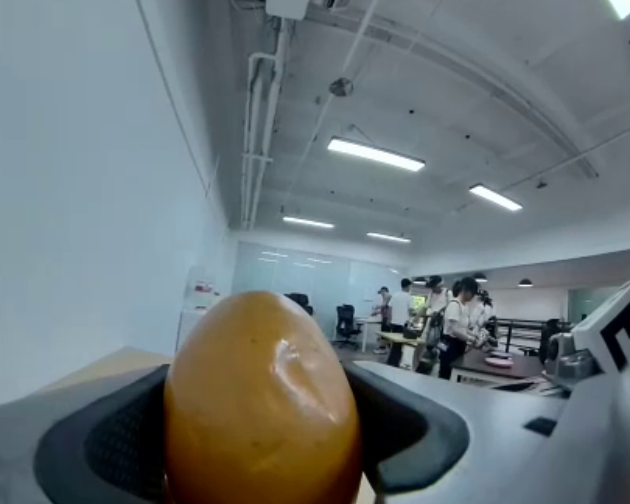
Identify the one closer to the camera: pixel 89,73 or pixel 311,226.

Pixel 89,73.

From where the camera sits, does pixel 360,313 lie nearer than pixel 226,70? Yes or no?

No.

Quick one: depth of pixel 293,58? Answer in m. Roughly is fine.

About 2.0 m.

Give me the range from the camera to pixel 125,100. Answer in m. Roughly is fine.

About 0.6 m.

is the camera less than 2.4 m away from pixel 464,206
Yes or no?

No.

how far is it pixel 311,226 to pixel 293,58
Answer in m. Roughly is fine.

About 3.7 m.

